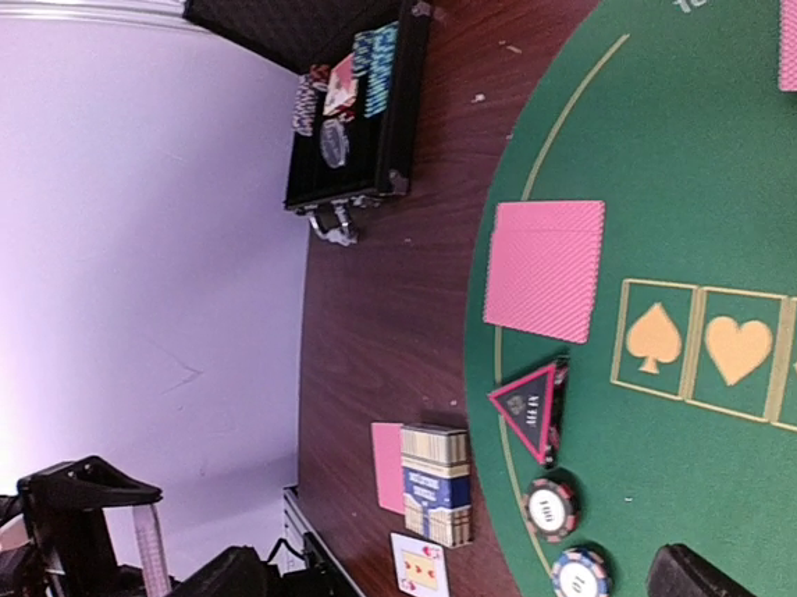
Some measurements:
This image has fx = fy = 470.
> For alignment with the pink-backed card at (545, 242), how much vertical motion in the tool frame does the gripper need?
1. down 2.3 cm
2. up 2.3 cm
2.
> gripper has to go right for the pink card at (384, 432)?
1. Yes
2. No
2.
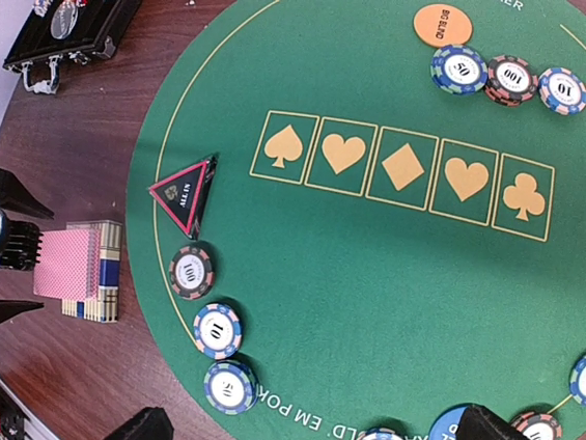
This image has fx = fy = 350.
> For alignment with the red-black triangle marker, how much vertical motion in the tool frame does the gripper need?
Up 1.8 cm
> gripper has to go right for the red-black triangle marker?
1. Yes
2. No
2.
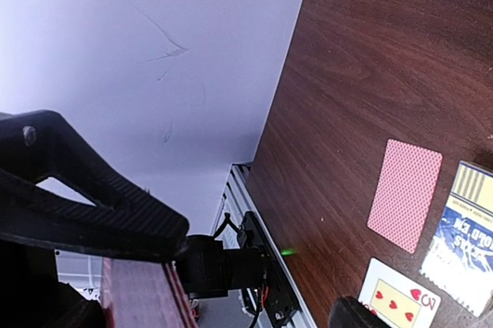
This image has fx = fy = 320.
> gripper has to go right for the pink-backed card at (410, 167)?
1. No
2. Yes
2.
